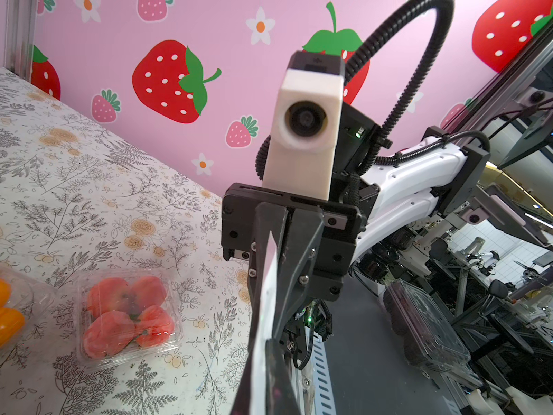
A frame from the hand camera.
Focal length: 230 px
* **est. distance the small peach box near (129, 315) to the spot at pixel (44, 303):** 0.081 metres
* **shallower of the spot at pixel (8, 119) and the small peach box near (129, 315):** the small peach box near (129, 315)
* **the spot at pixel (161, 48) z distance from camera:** 0.538 metres
